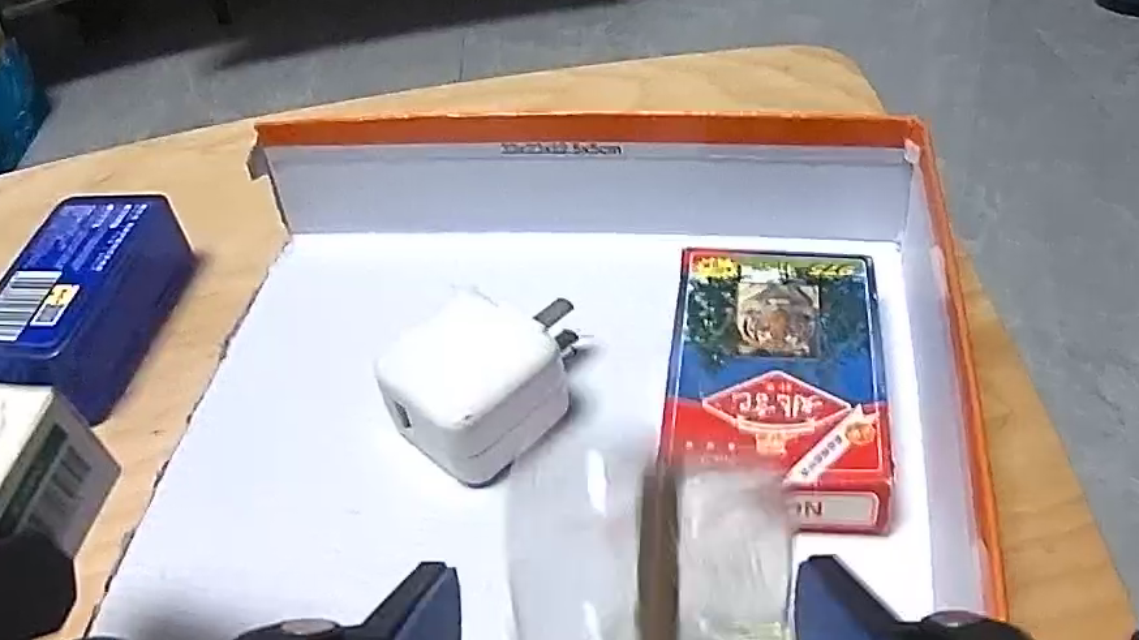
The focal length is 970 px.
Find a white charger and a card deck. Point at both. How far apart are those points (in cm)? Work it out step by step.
White charger: pixel (472, 399), depth ≈ 24.2 cm
Card deck: pixel (778, 392), depth ≈ 24.5 cm
Gap in the image plane ≈ 7.7 cm
Depth gap = 24.5 - 24.2 = 0.3 cm
Total distance = sqrt(gap in the image plane^2 + depth gap^2) = sqrt(7.7^2 + 0.3^2) = 7.7 cm
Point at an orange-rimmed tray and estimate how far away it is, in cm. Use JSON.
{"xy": [914, 325], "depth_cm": 26.5}
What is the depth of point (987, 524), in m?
0.18
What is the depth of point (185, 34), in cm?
139.6
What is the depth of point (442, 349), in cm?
25.4
